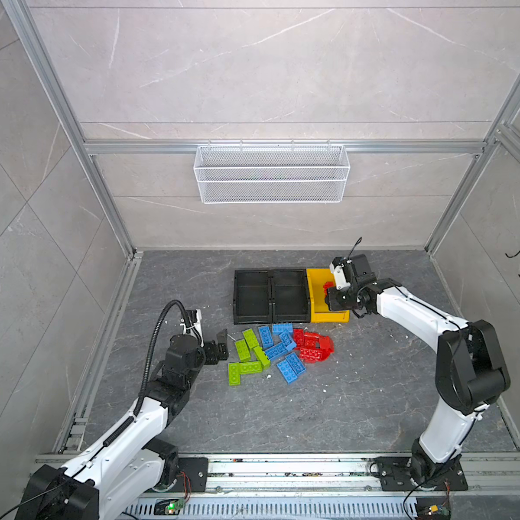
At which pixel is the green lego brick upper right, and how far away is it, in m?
(251, 339), 0.963 m
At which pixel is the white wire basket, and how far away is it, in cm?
(320, 178), 95.8 cm
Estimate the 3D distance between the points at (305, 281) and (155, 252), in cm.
60.6
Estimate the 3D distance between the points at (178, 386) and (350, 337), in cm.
55.8
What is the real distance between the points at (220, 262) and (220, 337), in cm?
47.4
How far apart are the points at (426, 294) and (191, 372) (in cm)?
84.6
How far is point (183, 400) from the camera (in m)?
0.630
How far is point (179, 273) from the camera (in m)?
1.162
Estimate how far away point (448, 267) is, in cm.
119.2
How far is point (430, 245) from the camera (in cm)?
125.2
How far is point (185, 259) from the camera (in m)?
1.205
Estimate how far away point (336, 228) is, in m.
1.202
